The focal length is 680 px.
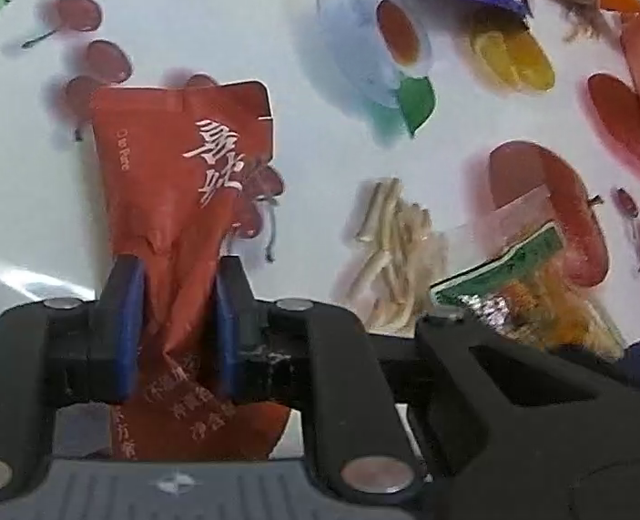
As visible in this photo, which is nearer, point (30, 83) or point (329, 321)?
point (329, 321)

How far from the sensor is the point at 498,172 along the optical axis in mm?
329

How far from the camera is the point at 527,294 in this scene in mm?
275

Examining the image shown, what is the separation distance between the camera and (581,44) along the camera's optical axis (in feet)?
1.501

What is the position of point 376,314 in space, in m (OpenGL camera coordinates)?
(0.021, -0.020, -0.249)

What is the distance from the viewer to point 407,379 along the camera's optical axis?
4.08 inches

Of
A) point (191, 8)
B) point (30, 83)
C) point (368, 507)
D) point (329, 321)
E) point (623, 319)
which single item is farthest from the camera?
point (623, 319)

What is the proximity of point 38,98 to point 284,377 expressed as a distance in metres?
0.157

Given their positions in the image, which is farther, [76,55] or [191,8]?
[191,8]

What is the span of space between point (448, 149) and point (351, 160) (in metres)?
0.061

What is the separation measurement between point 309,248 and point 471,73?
173 mm

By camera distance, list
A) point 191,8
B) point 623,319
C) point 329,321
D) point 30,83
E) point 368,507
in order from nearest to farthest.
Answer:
point 368,507
point 329,321
point 30,83
point 191,8
point 623,319

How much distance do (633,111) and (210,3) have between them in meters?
0.325

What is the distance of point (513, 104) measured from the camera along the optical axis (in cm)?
37.0

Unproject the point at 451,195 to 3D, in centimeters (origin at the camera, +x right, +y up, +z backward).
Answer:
(5.9, 2.7, -30.3)

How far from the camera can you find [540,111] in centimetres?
38.1

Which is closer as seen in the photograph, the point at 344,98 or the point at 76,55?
the point at 76,55

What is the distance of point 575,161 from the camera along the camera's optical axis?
373 mm

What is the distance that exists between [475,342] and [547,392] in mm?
15

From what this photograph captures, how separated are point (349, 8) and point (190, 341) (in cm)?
24.1

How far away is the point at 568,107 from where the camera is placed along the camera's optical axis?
1.319 ft

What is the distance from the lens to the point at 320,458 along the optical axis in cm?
7.1

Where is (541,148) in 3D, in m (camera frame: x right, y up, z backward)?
(0.123, 0.056, -0.360)
